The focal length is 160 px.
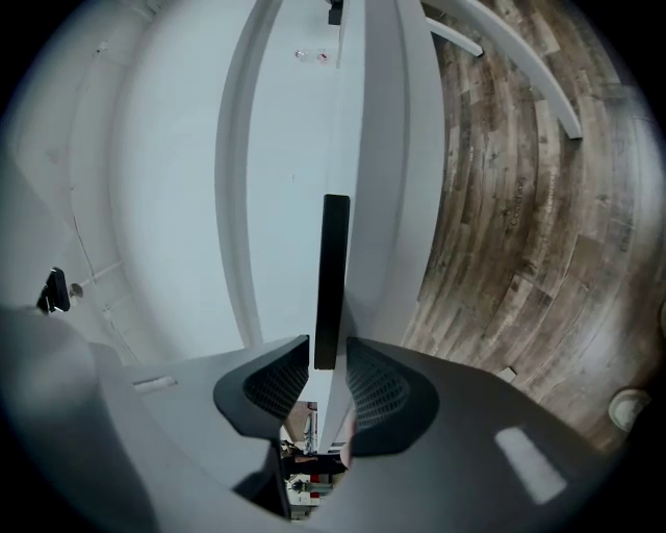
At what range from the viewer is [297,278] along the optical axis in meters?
1.200

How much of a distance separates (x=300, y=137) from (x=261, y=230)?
0.665 metres

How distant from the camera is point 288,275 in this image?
1187mm

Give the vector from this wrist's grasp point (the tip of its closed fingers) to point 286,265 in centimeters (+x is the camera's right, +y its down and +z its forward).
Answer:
(-33.4, -2.9, 104.7)

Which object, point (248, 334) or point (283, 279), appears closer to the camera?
point (283, 279)

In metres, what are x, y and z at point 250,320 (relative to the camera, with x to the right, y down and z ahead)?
(-0.778, 0.546, 1.348)

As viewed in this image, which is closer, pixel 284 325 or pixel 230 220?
pixel 230 220

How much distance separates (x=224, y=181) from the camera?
840 millimetres

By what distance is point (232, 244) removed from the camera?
3.477 ft

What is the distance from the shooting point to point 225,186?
86.3 cm

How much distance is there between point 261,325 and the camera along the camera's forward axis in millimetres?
1377

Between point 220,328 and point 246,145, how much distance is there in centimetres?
153.5

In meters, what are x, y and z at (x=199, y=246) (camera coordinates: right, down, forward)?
(-0.959, -0.120, 0.934)

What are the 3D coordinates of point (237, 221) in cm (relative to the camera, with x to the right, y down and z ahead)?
(-66.7, -29.5, 99.6)

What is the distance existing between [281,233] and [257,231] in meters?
0.176

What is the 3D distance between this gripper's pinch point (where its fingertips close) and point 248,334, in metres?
1.716

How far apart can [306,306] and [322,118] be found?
1.401 m

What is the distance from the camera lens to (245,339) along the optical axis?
4.736 feet

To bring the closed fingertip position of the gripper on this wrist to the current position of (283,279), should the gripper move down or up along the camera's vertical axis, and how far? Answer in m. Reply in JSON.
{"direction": "down", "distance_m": 0.078}

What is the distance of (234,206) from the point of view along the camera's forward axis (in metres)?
0.955

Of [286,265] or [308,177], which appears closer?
[308,177]

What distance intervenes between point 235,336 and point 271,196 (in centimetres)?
130.6

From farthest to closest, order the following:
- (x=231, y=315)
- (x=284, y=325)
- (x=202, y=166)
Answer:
1. (x=284, y=325)
2. (x=231, y=315)
3. (x=202, y=166)

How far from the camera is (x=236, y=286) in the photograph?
3.932 feet

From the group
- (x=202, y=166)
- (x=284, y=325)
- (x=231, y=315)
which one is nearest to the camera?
(x=202, y=166)

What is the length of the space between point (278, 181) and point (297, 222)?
29.5 cm
